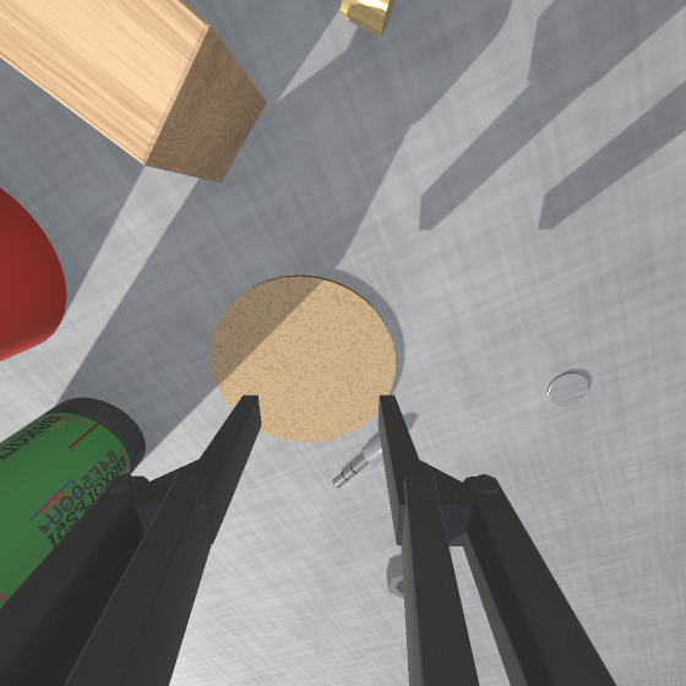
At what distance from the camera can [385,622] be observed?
0.26 meters

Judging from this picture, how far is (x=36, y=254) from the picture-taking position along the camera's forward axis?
0.14 metres

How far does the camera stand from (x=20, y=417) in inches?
7.31

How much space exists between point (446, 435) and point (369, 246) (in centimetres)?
11.7

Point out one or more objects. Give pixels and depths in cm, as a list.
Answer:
- coin [567, 388]: 17.1 cm
- plug [361, 461]: 18.4 cm
- coaster [304, 357]: 16.4 cm
- block [137, 77]: 7.7 cm

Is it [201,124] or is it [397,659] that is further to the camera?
[397,659]

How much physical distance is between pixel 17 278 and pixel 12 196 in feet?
0.13

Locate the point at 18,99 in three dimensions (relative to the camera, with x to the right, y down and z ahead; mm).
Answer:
(-130, -97, 127)

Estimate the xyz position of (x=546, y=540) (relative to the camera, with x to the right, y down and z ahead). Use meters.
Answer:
(0.141, 0.137, 0.220)

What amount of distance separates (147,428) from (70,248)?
0.10 meters

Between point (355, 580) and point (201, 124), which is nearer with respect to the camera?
point (201, 124)

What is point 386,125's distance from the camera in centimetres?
12.8

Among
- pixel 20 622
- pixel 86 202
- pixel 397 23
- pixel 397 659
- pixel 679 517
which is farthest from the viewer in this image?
pixel 397 659

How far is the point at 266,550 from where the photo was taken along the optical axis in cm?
22.7

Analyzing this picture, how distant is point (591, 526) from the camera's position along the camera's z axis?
0.701 ft

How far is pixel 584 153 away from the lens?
0.13 meters

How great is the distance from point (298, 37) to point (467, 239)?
103 mm

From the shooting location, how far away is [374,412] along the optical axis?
0.18m
